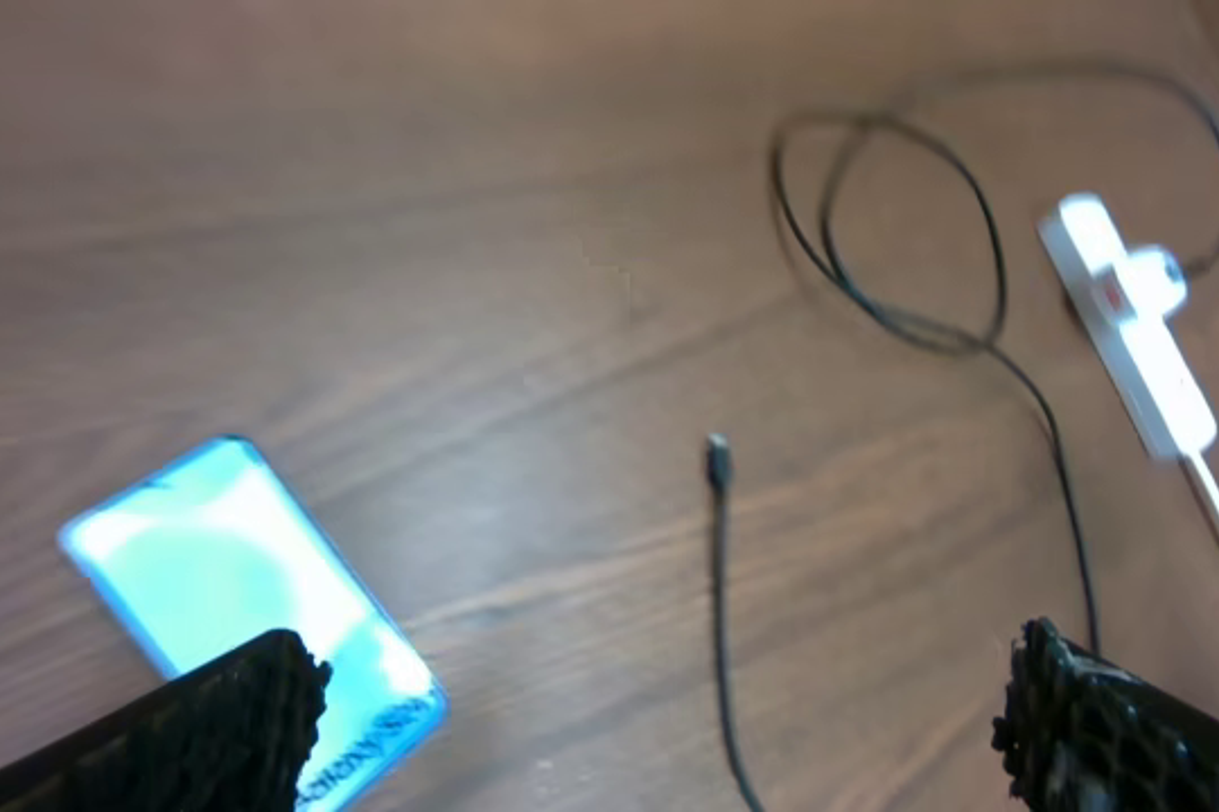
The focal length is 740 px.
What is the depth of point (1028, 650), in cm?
9.2
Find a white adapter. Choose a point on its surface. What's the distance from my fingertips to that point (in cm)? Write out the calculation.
Where the fingertips would meet: at (663, 667), depth ≈ 9.5 cm
White adapter: at (1127, 289), depth ≈ 52.4 cm
Ahead = object depth - fingertip depth = 52.4 - 9.5 = 42.9 cm
Right of the fingertips ≈ 33.0 cm
Down from the fingertips ≈ -11.8 cm
Total distance = sqrt(ahead^2 + right^2 + down^2) = sqrt(42.9^2 + 33.0^2 + (-11.8)^2) = 55.4 cm
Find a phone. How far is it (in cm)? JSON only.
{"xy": [204, 553], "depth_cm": 30.4}
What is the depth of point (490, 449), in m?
0.371
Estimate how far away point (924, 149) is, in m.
0.563
